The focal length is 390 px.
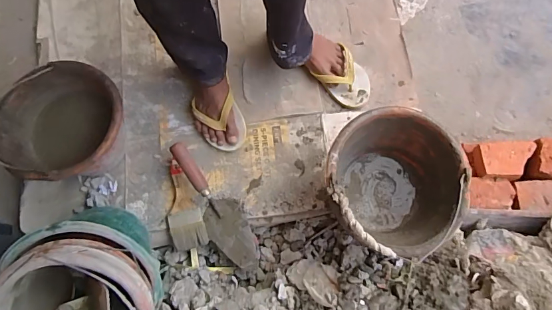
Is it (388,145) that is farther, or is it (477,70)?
(477,70)

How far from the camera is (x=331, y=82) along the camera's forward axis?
0.88m

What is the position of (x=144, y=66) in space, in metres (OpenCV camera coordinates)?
(-0.321, -0.216, 0.949)

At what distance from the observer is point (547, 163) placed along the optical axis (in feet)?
2.80

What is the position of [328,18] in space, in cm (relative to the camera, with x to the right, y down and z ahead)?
(13.0, -33.9, 96.3)

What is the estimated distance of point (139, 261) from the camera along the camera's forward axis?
2.117ft

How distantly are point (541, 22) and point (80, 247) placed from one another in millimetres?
1305

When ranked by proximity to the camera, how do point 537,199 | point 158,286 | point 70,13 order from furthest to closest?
point 70,13, point 537,199, point 158,286

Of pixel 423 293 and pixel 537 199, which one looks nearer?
pixel 423 293

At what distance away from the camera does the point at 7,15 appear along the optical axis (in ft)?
3.30

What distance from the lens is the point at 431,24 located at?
1124 millimetres

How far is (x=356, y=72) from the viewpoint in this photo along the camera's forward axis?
0.89 metres

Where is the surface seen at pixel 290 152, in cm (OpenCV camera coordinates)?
(3.2, -0.5, 87.4)

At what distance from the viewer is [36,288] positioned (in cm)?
70.5

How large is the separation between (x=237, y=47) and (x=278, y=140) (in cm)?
26.7

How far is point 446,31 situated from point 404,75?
33.7 centimetres

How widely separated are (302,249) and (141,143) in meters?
0.44

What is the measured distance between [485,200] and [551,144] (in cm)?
20.2

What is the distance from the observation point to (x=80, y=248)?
0.61 metres

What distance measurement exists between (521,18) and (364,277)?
3.070 ft

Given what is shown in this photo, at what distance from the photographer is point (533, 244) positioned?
0.76 metres

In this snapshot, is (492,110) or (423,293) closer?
(423,293)

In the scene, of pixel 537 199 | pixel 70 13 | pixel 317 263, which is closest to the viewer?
pixel 317 263
